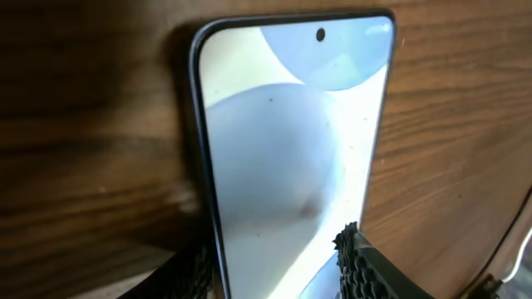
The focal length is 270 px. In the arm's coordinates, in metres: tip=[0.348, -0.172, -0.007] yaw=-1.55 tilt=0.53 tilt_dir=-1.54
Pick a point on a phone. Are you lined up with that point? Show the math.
Phone: at (288, 71)
Where the gripper would land: (264, 246)
Gap right in the image ≈ 0.007 m
Gap up in the image ≈ 0.060 m
Image right, in the arm's axes = (cos(yaw), sin(yaw)) = (cos(-1.55), sin(-1.55)) = (0.021, -1.000)
Image up, in the arm's axes = (-sin(yaw), cos(yaw)) = (1.000, 0.021)
Move = gap right · image right + gap up · image up = 0.007 · (0.021, -1.000) + 0.060 · (1.000, 0.021) = (0.060, -0.006) m
New position = tip + move = (0.348, -0.172) + (0.060, -0.006) = (0.408, -0.178) m
Length of the move = √(0.060² + (-0.006)²) = 0.060 m
Lined up (within 0.02 m)? 0.060 ≥ 0.02, so no
